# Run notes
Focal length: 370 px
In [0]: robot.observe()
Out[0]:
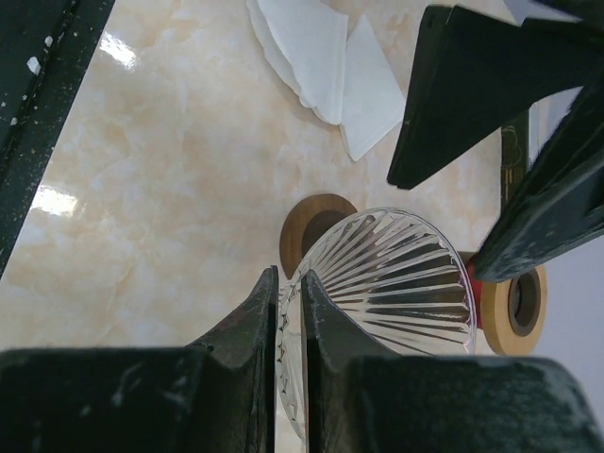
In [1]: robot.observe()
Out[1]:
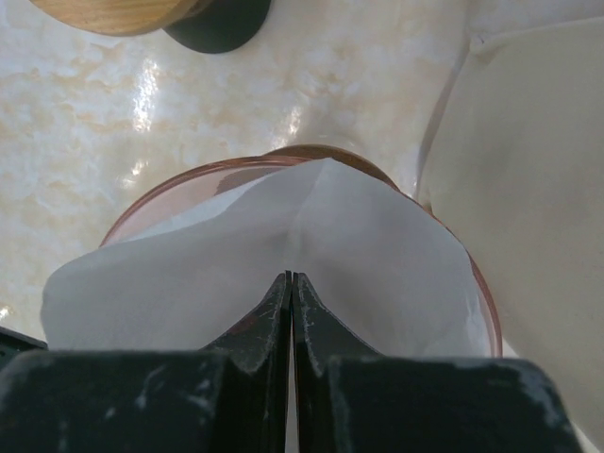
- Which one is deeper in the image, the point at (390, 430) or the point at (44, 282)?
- the point at (44, 282)
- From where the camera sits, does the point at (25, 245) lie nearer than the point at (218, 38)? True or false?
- false
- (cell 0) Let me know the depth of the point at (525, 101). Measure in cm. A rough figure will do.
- ~16 cm
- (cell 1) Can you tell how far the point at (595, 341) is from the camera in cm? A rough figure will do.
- ~14 cm
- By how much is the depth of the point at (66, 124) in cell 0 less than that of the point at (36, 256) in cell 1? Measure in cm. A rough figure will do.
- 13 cm
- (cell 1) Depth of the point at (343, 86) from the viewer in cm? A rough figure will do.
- ~28 cm
